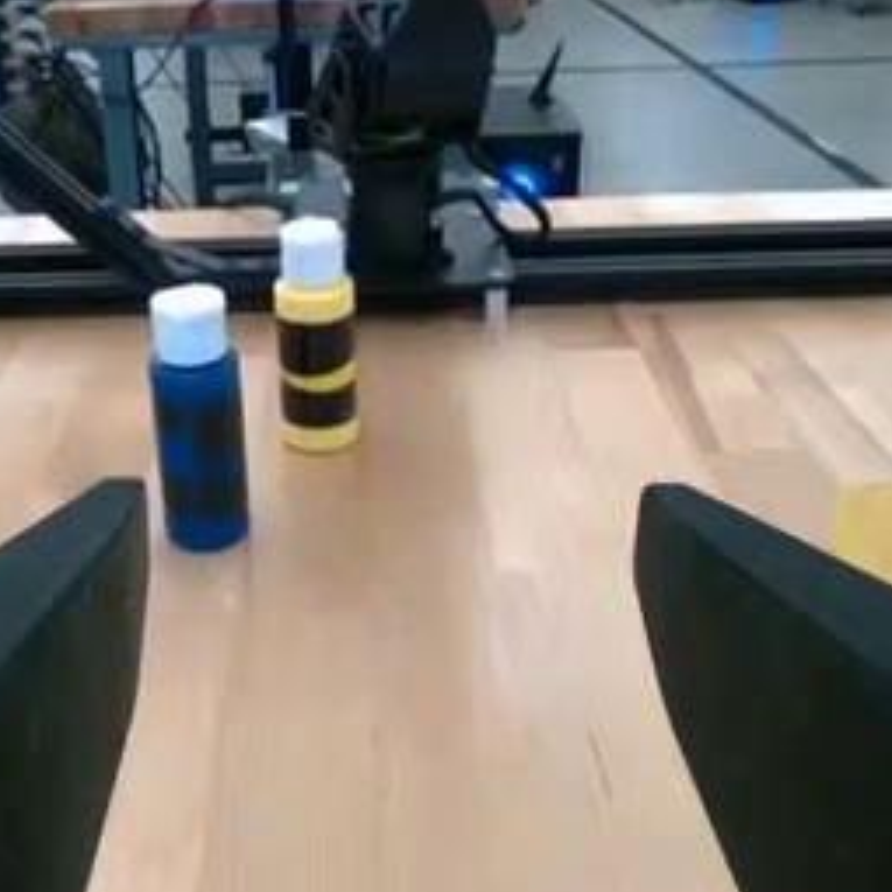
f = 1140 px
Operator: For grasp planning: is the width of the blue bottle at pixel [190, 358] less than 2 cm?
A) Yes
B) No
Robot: B) No
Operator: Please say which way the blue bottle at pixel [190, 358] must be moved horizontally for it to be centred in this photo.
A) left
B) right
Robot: B) right
